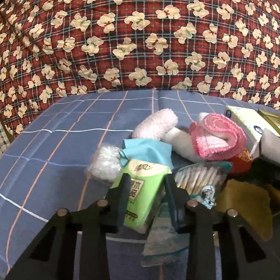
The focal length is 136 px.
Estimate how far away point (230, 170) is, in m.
0.137
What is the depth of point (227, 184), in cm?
11.3
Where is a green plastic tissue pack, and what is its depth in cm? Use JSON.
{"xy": [142, 187], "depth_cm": 11.0}
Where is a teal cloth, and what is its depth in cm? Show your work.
Pixel: (149, 150)
Edges: (120, 150), (171, 155)
Span in the image = √((171 - 120)² + (155 - 150)²) = 51 px
True span ≈ 6.4 cm
Distance = focal length × true span / span in the image = 136 × 6.4 / 51 = 17.1 cm
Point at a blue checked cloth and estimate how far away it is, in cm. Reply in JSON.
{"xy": [40, 151], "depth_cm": 19.7}
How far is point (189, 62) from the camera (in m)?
0.387
